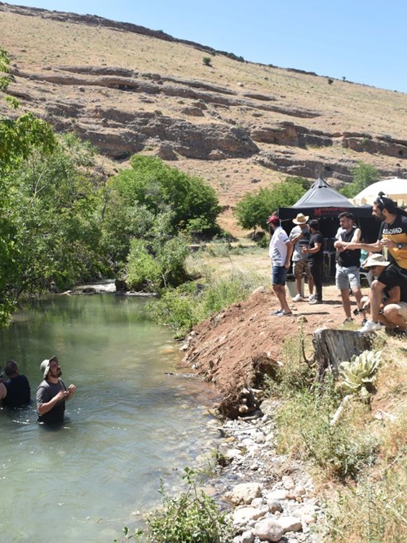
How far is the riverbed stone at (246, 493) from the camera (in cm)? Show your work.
Endpoints: (225, 495), (262, 491)
Real span ≈ 41.5 cm
Span in the image = √((262 − 225)² + (495 − 491)²) = 37 px
Focal length ≈ 590 px
Distance = focal length × real span ÷ span in the image = 590 × 41.5 ÷ 37 = 661.8 cm
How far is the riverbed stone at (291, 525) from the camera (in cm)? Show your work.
Endpoints: (279, 524), (302, 523)
Real span ≈ 21.8 cm
Span in the image = √((302 − 279)² + (524 − 523)²) = 23 px
Distance = focal length × real span ÷ span in the image = 590 × 21.8 ÷ 23 = 559.2 cm
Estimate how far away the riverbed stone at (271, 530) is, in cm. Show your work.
Endpoints: (253, 531), (284, 531)
Real span ≈ 29.2 cm
Span in the image = 284 − 253 = 31 px
Distance = focal length × real span ÷ span in the image = 590 × 29.2 ÷ 31 = 555.7 cm
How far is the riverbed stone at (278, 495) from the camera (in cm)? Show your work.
Endpoints: (265, 497), (291, 494)
Real span ≈ 28.0 cm
Span in the image = √((291 − 265)² + (497 − 494)²) = 26 px
Distance = focal length × real span ÷ span in the image = 590 × 28.0 ÷ 26 = 635.4 cm
